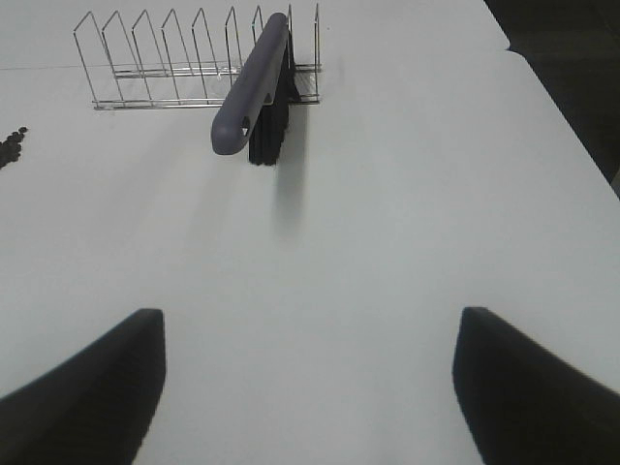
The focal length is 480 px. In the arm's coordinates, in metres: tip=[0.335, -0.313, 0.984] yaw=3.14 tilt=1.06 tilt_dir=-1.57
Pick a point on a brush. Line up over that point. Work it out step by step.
Brush: pixel (253, 87)
Spot straight below the gripper: below the image
Gap right in the image ≈ -0.046 m
Gap up in the image ≈ 0.327 m
Image right, in the arm's axes = (cos(yaw), sin(yaw)) = (cos(3.14), sin(3.14)) = (-1.000, 0.002)
Image up, in the arm's axes = (-sin(yaw), cos(yaw)) = (-0.002, -1.000)
Move = gap right × image right + gap up × image up = -0.046 × (-1.000, 0.002) + 0.327 × (-0.002, -1.000) = (0.045, -0.327) m
New position = tip + move = (0.335, -0.313) + (0.045, -0.327) = (0.380, -0.640) m
Distance to move = √(0.045² + (-0.327)²) = 0.330 m
Lined up already (within 0.02 m)? 0.330 ≥ 0.02, so no
